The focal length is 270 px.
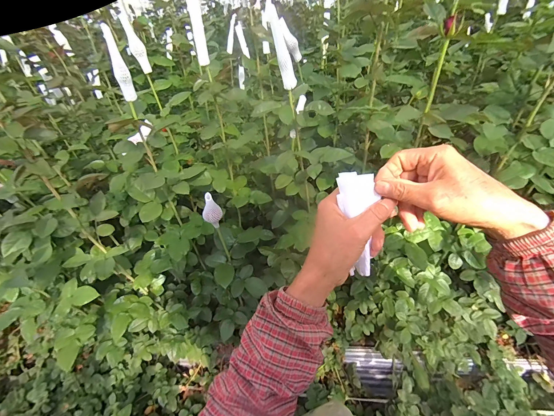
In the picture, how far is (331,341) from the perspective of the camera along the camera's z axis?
42.68 inches

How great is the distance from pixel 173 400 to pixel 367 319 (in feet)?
2.571

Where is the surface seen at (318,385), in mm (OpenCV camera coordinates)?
(160, 676, 1030)

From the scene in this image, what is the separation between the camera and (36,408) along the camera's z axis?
0.955 meters

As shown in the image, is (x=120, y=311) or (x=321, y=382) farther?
(x=321, y=382)

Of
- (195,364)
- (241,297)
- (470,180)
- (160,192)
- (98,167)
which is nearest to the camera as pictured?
(470,180)

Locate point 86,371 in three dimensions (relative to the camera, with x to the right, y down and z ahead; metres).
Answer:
(-0.757, 0.650, 1.075)

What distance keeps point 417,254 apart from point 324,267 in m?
0.299

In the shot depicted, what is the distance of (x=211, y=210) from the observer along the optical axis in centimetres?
50.9

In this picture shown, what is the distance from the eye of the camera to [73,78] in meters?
0.616

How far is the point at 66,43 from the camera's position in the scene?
1.915 feet

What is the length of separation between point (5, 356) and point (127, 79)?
144.8 cm

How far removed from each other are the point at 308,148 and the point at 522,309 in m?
0.482

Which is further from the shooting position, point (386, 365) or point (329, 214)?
point (386, 365)

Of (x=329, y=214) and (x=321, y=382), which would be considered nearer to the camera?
(x=329, y=214)

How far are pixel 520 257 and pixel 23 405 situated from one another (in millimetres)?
1542

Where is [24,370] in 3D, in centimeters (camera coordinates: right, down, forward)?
(-107.0, 68.7, 114.3)

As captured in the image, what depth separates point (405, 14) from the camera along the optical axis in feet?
1.977

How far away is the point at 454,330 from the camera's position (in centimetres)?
79.4

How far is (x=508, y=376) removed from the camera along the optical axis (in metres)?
0.935

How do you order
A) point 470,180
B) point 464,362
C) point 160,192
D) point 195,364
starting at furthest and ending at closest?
1. point 195,364
2. point 464,362
3. point 160,192
4. point 470,180

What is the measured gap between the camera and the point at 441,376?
1.021 metres

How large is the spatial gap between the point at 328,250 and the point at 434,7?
1.797ft
